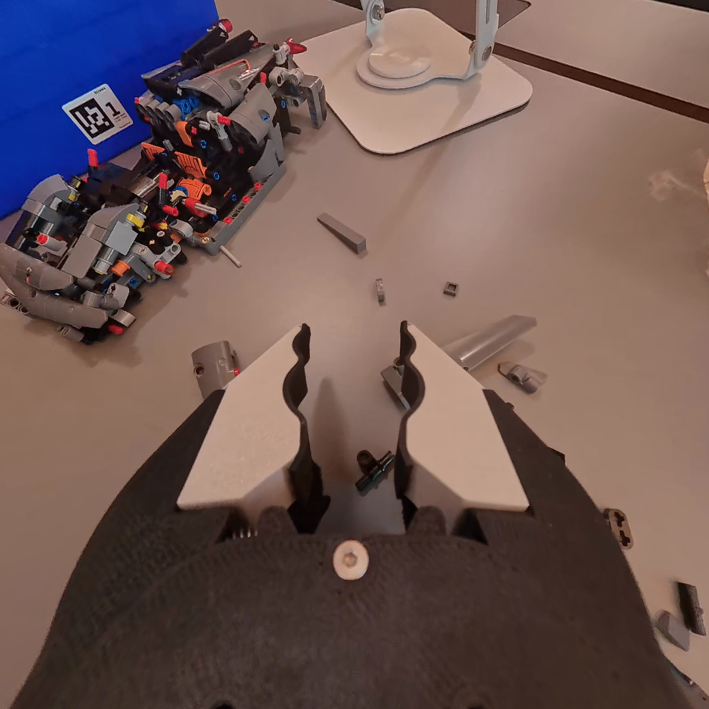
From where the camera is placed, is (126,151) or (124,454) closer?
(124,454)

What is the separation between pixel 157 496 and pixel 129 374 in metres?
0.160

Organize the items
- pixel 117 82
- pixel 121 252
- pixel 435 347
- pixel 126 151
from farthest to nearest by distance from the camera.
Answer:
pixel 126 151, pixel 117 82, pixel 121 252, pixel 435 347

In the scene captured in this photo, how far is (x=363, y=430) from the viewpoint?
0.526 ft

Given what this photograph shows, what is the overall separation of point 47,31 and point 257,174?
0.525 ft

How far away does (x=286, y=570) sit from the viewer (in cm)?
4.8

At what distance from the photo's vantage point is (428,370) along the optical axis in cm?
10.1

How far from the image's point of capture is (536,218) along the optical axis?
0.210 metres

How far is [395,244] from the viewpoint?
0.695ft

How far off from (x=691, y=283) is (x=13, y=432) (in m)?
0.415

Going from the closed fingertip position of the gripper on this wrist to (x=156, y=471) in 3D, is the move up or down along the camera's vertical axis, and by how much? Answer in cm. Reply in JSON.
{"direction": "down", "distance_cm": 4.1}

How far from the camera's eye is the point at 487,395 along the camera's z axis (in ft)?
0.296

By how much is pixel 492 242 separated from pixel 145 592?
234mm

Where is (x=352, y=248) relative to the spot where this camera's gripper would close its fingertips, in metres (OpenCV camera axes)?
(-0.002, -0.060, 0.059)

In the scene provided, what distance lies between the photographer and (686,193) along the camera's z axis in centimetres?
20.8

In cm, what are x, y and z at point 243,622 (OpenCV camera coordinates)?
(-1.6, 3.8, 4.3)

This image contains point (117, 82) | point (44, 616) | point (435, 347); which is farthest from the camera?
point (117, 82)

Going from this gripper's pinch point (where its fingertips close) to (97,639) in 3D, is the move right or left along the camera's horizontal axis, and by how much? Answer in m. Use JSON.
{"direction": "left", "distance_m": 0.038}

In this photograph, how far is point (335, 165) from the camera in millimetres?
251

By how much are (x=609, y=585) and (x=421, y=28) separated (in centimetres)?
47.9

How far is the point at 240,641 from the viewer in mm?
41

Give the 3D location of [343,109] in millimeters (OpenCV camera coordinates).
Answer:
(-10, -228, 277)

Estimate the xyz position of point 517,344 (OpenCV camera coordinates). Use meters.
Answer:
(0.095, -0.006, 0.173)

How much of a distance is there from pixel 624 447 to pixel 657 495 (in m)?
0.022

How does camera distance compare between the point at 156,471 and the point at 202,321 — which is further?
the point at 202,321

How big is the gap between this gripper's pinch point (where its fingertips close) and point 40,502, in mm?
192

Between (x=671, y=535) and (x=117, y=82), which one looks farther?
(x=117, y=82)
